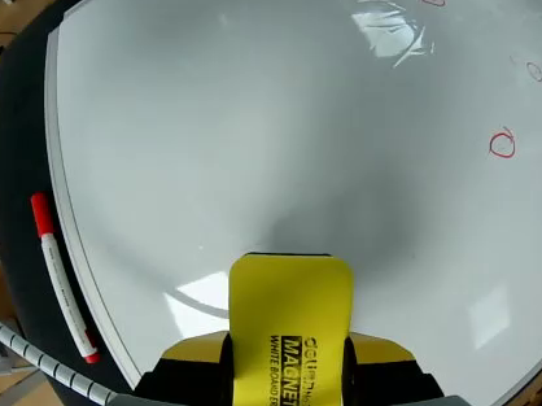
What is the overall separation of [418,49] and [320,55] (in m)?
0.086

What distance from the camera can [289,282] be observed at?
9.6 centimetres

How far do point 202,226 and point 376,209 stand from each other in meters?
0.112

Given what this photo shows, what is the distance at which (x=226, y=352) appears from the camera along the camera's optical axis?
0.087m

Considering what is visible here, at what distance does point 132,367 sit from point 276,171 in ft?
0.601

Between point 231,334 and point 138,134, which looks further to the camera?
point 138,134

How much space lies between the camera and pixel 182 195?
0.171 m

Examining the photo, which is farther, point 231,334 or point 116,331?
point 116,331

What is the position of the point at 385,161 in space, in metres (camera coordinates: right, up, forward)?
(0.076, 0.028, 0.170)

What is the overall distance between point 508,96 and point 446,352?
241 mm

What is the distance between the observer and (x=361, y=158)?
0.170 meters

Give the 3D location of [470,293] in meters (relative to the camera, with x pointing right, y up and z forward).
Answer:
(0.154, -0.069, 0.162)

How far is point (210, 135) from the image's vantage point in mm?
173

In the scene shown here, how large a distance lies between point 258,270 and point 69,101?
22.3 centimetres

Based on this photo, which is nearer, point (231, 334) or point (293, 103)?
point (231, 334)

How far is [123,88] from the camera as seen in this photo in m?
0.178

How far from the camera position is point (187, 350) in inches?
3.22

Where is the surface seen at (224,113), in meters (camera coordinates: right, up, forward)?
(-0.031, 0.060, 0.174)

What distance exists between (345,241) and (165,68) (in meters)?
0.180

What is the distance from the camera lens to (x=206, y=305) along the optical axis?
166 millimetres

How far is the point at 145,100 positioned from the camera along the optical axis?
17.7 centimetres
